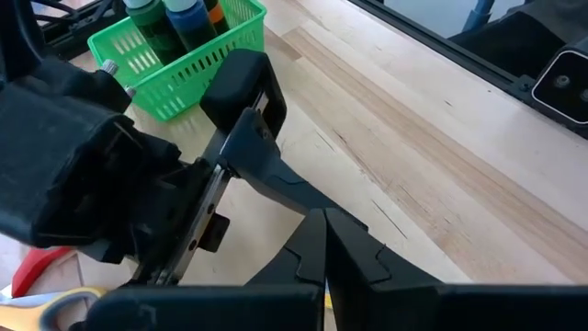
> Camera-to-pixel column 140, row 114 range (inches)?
About 10.8 inches
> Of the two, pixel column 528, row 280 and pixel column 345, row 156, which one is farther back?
Pixel column 345, row 156
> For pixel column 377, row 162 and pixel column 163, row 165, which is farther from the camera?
Pixel column 377, row 162
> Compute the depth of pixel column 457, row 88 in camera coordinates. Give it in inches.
About 9.2 inches
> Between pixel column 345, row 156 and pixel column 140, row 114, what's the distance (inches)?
About 7.6 inches
